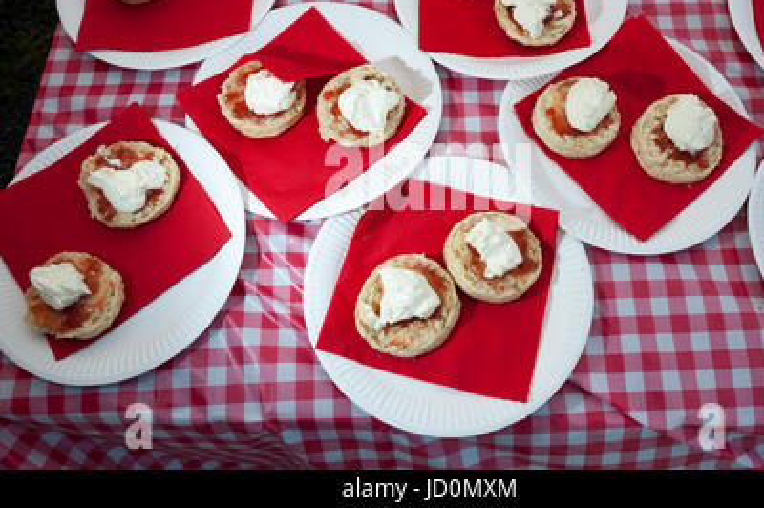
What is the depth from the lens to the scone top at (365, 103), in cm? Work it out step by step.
Edges: (339, 94), (389, 121)
True size across the view ≈ 4.9 cm
Apparent size = sqrt((389 - 339)^2 + (121 - 94)^2) = 57 px
Focal length ≈ 720 px
Distance = focal length * true size / apparent size = 720 * 4.9 / 57 = 61.9 cm
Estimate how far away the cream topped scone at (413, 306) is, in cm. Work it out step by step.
Edges: (354, 308), (461, 307)
True size across the view ≈ 8.3 cm
Apparent size = sqrt((461 - 354)^2 + (308 - 307)^2) = 107 px
Distance = focal length * true size / apparent size = 720 * 8.3 / 107 = 55.9 cm
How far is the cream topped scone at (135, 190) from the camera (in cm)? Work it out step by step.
Edges: (78, 185), (180, 185)
True size across the view ≈ 8.6 cm
Apparent size = 180 - 78 = 102 px
Distance = focal length * true size / apparent size = 720 * 8.6 / 102 = 60.7 cm
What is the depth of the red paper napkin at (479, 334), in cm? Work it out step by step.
Edges: (340, 268), (545, 313)
True size across the view ≈ 16.8 cm
Apparent size = sqrt((545 - 340)^2 + (313 - 268)^2) = 210 px
Distance = focal length * true size / apparent size = 720 * 16.8 / 210 = 57.6 cm
